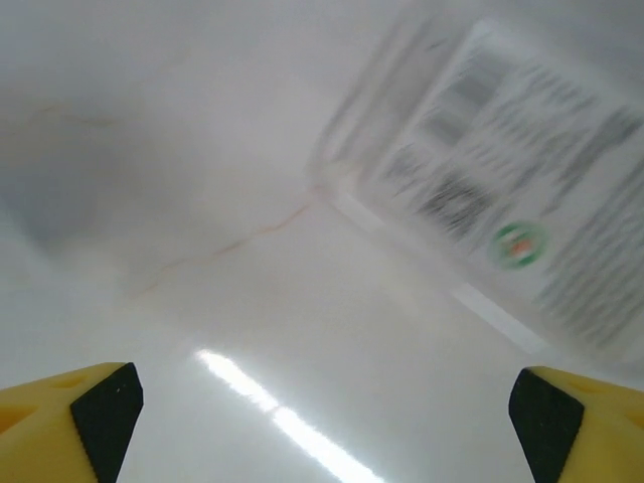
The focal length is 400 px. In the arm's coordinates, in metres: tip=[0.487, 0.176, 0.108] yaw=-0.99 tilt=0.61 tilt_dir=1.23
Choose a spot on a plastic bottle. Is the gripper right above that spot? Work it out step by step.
Plastic bottle: pixel (523, 192)
Where the gripper would land: (403, 318)
Gap right in the picture ≈ 0.047 m
Gap up in the picture ≈ 0.054 m
Picture right, in the arm's axes = (cos(yaw), sin(yaw)) = (cos(-0.99), sin(-0.99)) = (0.549, -0.836)
Picture up, in the arm's axes = (-sin(yaw), cos(yaw)) = (0.836, 0.549)
Move = gap right × picture right + gap up × picture up = 0.047 × (0.549, -0.836) + 0.054 × (0.836, 0.549) = (0.071, -0.010) m
Goal = tip + move = (0.487, 0.176) + (0.071, -0.010) = (0.558, 0.166) m
Length of the move = √(0.071² + (-0.010)²) = 0.072 m
Lined up (within 0.02 m)? 0.072 ≥ 0.02, so no
